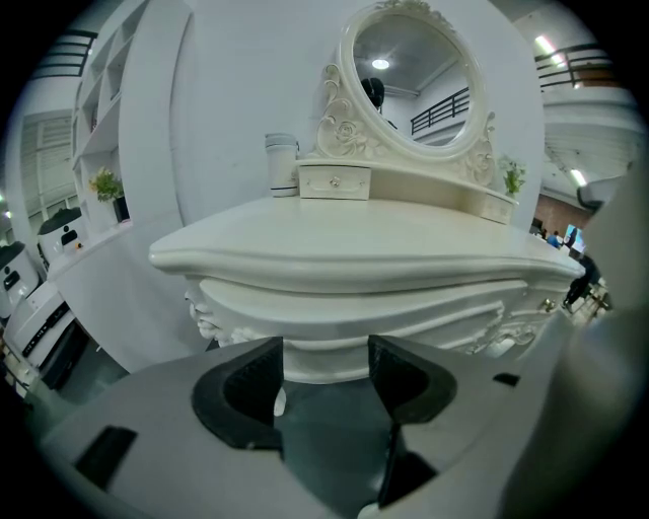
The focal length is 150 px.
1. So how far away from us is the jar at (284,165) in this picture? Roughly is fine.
Around 38cm
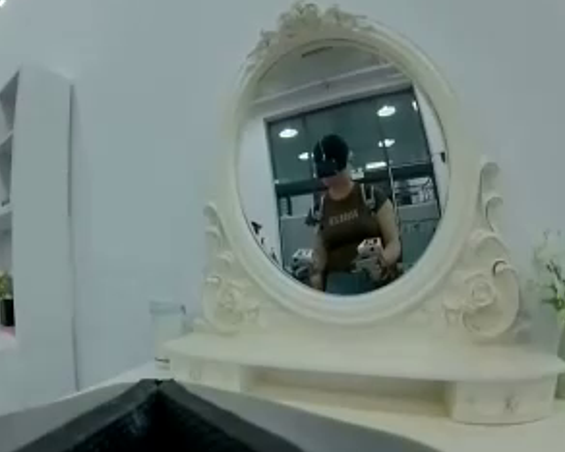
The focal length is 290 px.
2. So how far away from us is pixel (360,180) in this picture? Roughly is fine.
Around 66cm
